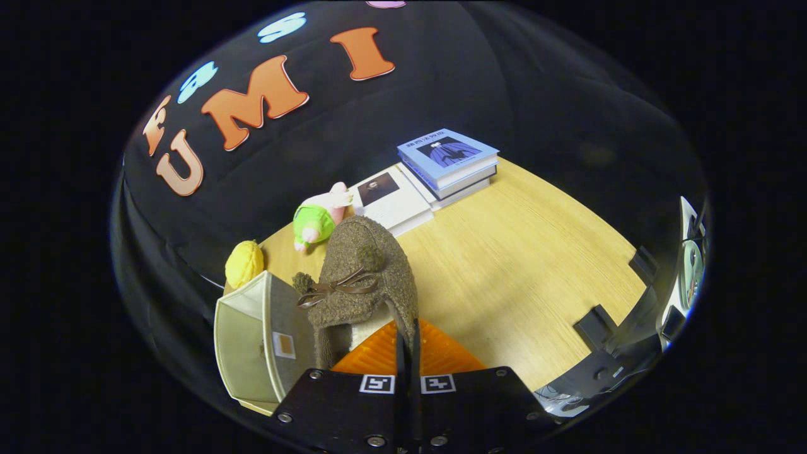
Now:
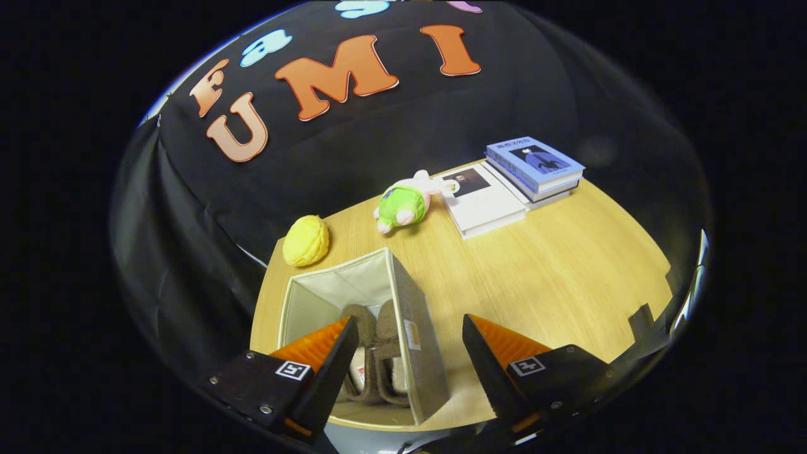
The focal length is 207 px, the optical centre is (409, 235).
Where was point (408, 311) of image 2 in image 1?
[282, 325]
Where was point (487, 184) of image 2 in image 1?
[396, 187]
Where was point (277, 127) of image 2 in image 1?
[208, 160]
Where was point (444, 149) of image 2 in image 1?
[366, 155]
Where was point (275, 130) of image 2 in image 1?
[207, 162]
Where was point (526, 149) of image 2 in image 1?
[435, 142]
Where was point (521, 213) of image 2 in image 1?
[427, 213]
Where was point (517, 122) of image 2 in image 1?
[441, 113]
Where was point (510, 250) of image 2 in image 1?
[415, 255]
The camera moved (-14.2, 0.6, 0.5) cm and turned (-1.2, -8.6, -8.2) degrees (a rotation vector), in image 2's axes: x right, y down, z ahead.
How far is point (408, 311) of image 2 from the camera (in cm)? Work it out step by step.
Match in image 1: (282, 325)
Lens distortion: too large to triangulate
Depth ≈ 22.9 cm
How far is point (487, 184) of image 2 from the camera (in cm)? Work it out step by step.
Match in image 1: (396, 187)
Lens distortion: too large to triangulate
Depth ≈ 50.4 cm
